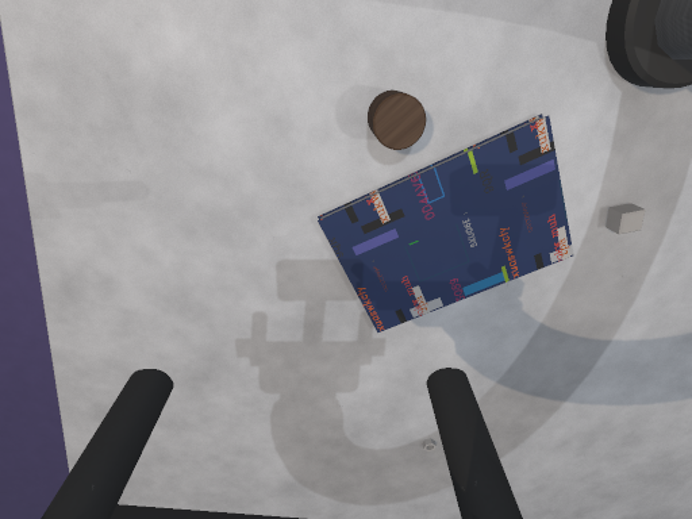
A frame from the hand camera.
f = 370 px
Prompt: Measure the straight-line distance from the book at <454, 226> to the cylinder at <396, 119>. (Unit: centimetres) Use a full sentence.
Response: distance from the book at <454, 226> to the cylinder at <396, 119> is roughly 10.2 centimetres

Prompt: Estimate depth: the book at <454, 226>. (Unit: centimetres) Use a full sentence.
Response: From the lens, the book at <454, 226> is about 28.6 centimetres away.

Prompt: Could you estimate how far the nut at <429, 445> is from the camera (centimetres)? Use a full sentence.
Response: The nut at <429, 445> sits 41.5 centimetres from the camera.

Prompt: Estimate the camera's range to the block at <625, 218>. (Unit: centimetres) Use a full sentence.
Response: From the viewpoint of this photo, the block at <625, 218> is 28.2 centimetres away.

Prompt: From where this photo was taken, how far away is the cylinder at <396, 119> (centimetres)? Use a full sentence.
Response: The cylinder at <396, 119> appears at a camera distance of 22.3 centimetres.

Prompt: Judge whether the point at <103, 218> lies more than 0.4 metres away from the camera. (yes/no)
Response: No

